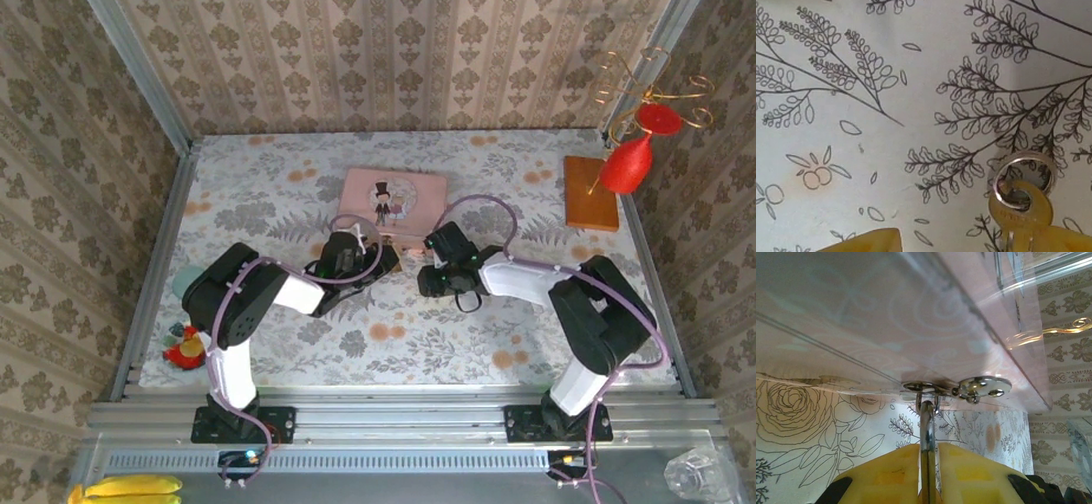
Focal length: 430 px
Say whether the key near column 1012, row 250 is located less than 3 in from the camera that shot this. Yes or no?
No.

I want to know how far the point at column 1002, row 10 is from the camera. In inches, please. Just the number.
3.9

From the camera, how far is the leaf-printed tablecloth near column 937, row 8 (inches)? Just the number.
4.1

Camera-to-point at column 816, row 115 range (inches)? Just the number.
4.7

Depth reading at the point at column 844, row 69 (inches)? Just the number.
4.5

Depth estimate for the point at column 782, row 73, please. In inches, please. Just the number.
4.8

